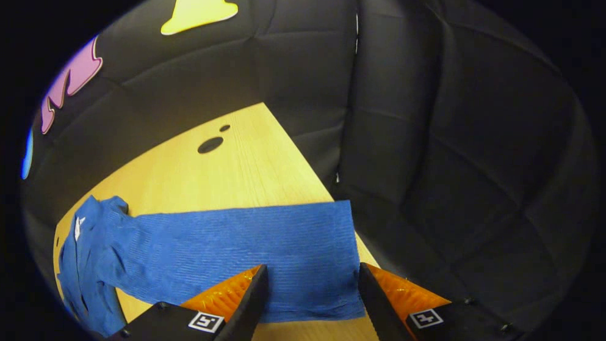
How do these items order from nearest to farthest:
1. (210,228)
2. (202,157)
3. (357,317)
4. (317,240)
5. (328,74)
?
(357,317)
(317,240)
(210,228)
(202,157)
(328,74)

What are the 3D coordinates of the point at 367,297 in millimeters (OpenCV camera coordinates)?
(43, 93, 98)

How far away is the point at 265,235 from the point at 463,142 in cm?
44.6

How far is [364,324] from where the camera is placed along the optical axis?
99mm

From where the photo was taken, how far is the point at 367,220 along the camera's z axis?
72.4cm

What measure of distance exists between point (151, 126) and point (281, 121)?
1.213 ft

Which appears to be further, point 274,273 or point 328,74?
point 328,74

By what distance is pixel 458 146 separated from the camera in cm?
34.2

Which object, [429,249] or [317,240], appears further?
[429,249]

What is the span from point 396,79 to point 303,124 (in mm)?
309

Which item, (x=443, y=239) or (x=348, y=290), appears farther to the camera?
(x=443, y=239)

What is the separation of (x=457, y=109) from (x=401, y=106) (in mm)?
156

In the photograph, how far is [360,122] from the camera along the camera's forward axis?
56.1 cm

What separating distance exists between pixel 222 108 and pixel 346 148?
41.8 centimetres

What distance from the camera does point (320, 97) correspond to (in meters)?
0.539

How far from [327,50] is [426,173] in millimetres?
458

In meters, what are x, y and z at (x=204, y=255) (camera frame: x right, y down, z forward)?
(-0.099, 0.092, 0.159)

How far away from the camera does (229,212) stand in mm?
197

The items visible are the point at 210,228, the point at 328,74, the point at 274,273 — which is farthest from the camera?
the point at 328,74

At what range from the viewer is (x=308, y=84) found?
49.4cm

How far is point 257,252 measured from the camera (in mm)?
157

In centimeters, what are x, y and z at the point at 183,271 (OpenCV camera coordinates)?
(-12.3, 10.9, 14.5)

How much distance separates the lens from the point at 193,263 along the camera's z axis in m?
0.152
